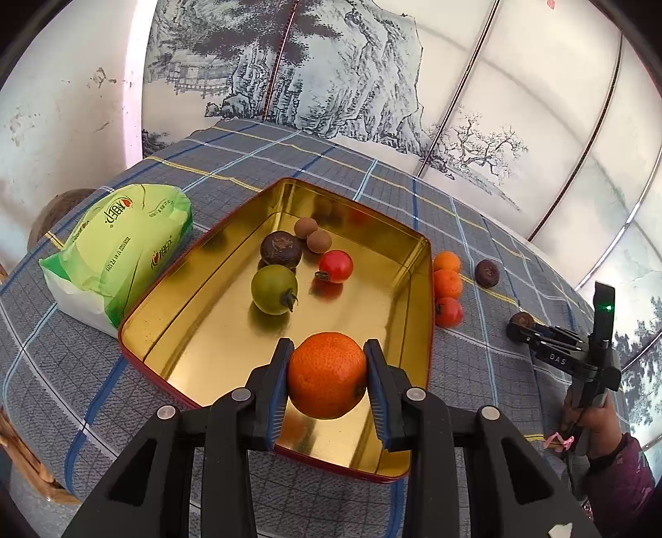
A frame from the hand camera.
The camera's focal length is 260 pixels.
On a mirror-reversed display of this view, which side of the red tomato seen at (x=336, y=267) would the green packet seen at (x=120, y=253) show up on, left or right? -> right
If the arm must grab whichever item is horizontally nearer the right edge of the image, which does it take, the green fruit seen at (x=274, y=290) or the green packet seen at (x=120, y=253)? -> the green fruit
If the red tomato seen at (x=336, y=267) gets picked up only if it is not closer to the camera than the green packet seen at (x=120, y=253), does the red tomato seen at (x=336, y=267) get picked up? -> yes
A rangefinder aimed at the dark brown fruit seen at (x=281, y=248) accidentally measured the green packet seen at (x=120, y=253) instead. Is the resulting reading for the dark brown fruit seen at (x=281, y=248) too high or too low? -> too low
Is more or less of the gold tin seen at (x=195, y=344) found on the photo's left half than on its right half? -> more
